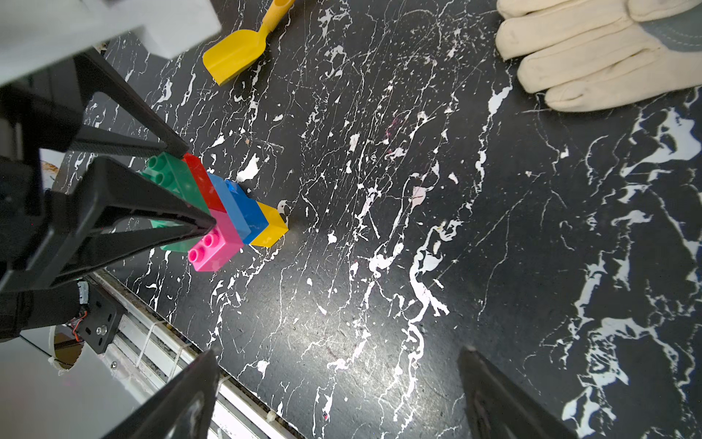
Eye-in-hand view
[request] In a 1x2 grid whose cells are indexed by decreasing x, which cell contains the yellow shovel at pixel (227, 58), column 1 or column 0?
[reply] Column 1.
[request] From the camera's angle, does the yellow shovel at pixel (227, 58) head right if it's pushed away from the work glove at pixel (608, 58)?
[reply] No.
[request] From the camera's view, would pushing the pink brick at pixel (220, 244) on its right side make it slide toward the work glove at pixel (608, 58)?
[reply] No.
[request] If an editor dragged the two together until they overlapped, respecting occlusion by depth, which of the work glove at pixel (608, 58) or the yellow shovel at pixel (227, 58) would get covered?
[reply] The yellow shovel.
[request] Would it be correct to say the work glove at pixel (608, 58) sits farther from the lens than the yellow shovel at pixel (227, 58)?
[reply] No.
